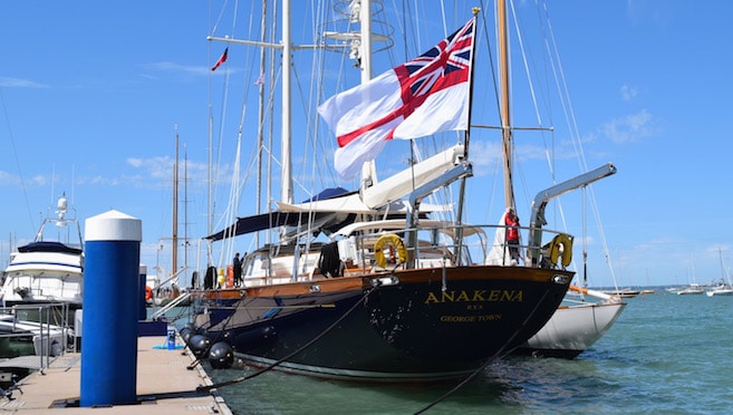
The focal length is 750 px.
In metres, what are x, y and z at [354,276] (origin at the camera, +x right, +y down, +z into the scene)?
(-0.21, 1.15, 12.59)

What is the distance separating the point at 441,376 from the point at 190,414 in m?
6.75

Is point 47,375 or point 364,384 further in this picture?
point 364,384

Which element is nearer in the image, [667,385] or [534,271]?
[534,271]

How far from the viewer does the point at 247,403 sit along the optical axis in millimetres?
13289

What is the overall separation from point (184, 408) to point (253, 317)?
26.9 ft

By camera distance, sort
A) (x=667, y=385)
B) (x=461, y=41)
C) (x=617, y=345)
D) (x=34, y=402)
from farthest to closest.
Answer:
(x=617, y=345)
(x=667, y=385)
(x=461, y=41)
(x=34, y=402)

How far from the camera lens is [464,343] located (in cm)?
1290

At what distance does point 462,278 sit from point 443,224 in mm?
2249

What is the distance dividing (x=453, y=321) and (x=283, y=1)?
14979 millimetres

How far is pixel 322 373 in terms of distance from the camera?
14.5 meters

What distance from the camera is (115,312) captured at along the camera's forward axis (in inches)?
320

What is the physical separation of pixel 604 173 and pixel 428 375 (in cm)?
471

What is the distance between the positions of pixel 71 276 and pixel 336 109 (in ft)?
56.9

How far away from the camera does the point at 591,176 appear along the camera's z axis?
12.6 m

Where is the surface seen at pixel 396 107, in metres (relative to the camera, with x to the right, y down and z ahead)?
(0.55, -1.81, 13.60)

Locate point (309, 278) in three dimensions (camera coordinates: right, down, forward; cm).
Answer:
(-113, 140, 1482)

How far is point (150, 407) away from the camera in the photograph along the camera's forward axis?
8.10 m

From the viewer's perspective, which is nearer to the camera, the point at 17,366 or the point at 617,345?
the point at 17,366

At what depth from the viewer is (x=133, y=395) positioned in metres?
8.29

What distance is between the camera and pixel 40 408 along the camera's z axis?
803 cm

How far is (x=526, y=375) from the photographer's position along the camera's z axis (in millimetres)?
17125

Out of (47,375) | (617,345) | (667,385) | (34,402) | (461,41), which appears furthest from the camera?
(617,345)
